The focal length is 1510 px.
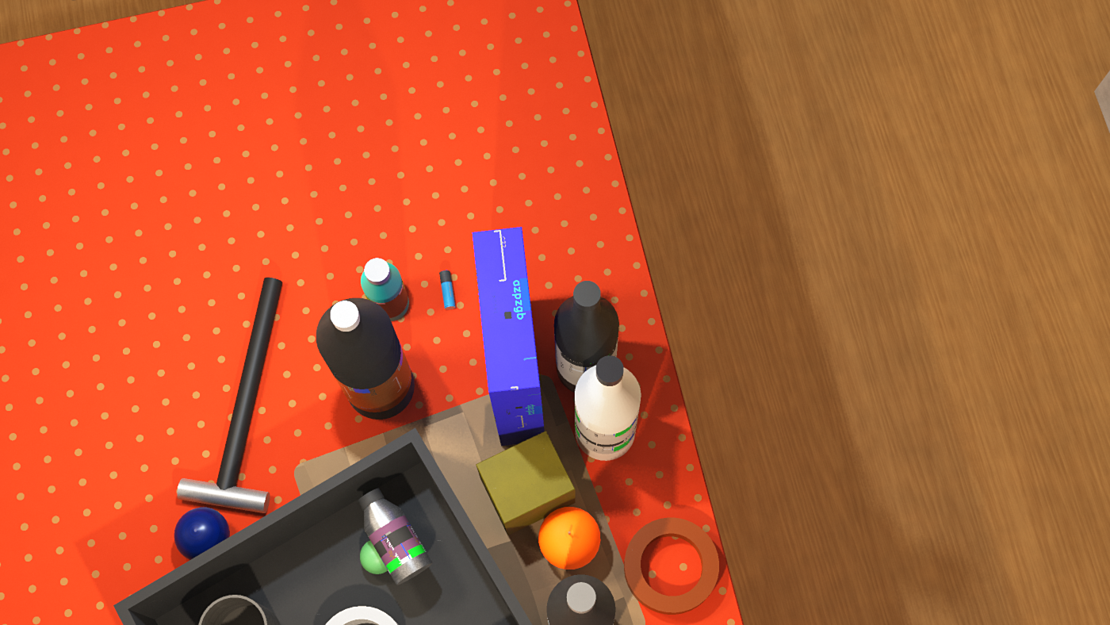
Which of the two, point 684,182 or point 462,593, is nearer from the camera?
point 462,593

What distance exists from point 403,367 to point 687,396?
107.4 centimetres

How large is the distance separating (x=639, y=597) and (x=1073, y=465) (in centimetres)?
125.5

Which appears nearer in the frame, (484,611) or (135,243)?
(484,611)

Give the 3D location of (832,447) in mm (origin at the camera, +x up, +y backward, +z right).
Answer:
(-247, -2772, 509)

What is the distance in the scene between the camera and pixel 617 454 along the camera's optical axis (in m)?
1.88

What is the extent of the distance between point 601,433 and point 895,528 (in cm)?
114.5

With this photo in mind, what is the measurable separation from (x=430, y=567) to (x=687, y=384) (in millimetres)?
1044

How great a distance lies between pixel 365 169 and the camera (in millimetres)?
2026

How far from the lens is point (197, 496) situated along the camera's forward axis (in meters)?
1.87

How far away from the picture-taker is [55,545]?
1.88 m

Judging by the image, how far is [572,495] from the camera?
5.997 feet

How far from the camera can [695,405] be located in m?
2.80

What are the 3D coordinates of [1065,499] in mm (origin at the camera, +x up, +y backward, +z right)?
(-338, -2738, 922)

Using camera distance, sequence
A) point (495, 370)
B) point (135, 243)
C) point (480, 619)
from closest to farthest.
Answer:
point (495, 370) → point (480, 619) → point (135, 243)

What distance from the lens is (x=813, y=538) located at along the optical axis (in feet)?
8.94

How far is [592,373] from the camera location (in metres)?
1.72
